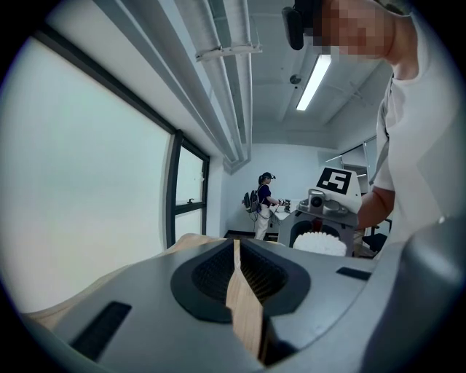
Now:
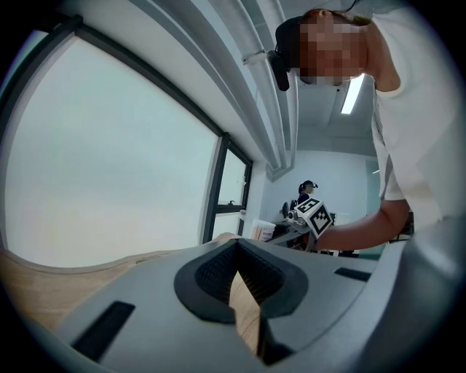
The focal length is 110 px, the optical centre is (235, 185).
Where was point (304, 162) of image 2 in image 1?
[261, 154]
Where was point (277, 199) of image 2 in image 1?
[238, 191]
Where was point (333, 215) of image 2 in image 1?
[288, 202]
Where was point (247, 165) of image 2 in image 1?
[203, 160]
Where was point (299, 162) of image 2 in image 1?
[255, 155]
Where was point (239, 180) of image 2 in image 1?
[197, 177]
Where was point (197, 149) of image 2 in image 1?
[148, 150]
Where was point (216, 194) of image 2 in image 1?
[173, 194]
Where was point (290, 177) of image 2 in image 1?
[247, 169]
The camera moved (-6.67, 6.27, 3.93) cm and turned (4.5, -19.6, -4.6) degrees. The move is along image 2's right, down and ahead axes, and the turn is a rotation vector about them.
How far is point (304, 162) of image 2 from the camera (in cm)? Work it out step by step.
Same point in image 1: (261, 154)
Lens distortion: too large to triangulate
Depth ~ 254.4 cm
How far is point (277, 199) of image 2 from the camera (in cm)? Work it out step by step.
Same point in image 1: (238, 191)
Lens distortion: small
With the camera's turn undone = (238, 191) rotated by (-4.5, 19.6, 4.6) degrees = (277, 202)
Disparity in y = 202 - 199 = 3 px, too small to triangulate
Depth ~ 268.3 cm
